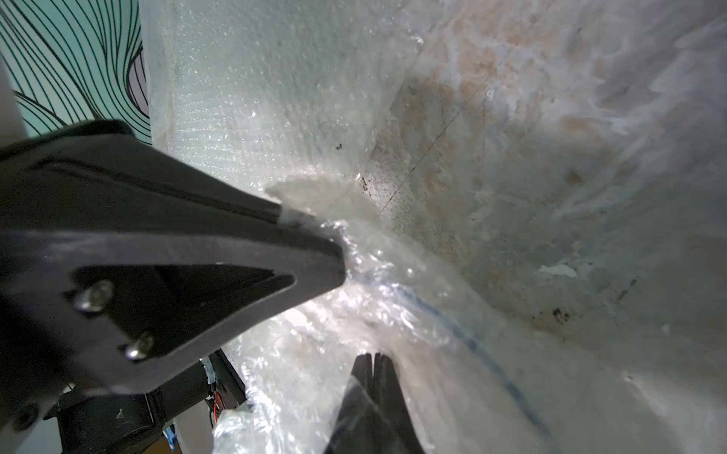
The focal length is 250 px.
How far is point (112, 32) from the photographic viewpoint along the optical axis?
403mm

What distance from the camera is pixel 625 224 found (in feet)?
0.279

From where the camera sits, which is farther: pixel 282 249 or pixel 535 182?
pixel 535 182

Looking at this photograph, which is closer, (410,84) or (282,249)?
(282,249)

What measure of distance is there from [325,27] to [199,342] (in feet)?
0.530

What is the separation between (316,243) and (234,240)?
0.024 m

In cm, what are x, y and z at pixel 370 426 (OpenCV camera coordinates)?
(0.0, 4.7, 6.3)

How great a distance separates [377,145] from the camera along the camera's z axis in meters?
0.139

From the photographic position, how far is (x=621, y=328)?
89mm

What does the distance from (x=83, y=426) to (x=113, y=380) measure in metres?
0.340

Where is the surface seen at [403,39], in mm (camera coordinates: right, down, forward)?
(17, -83, 122)

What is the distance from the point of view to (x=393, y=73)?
12.7cm

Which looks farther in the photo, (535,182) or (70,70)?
(70,70)

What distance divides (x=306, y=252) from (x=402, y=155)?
0.078 meters

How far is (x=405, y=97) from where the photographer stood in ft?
0.411

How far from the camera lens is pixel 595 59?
0.274 ft

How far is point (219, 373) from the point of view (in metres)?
0.346

